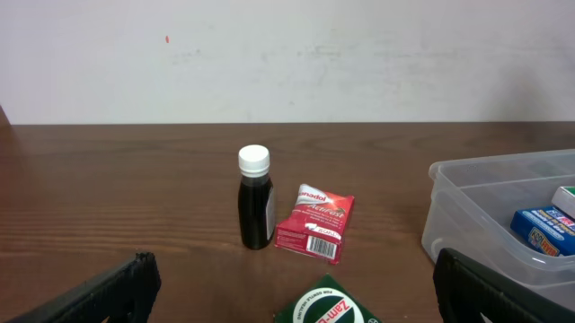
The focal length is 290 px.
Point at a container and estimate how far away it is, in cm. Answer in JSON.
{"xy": [488, 187], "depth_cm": 31.5}
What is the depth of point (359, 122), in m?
0.624
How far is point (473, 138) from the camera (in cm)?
55.8
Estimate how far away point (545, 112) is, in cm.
61.9
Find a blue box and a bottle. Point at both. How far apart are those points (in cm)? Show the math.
Blue box: pixel (544, 225), depth ≈ 30.7 cm
Bottle: pixel (256, 210), depth ≈ 29.3 cm
Offset in the image plane ≈ 30.5 cm
Depth offset = 30.7 - 29.3 = 1.4 cm
Distance = √(offset in the image plane² + depth offset²) = √(30.5² + 1.4²) = 30.5 cm
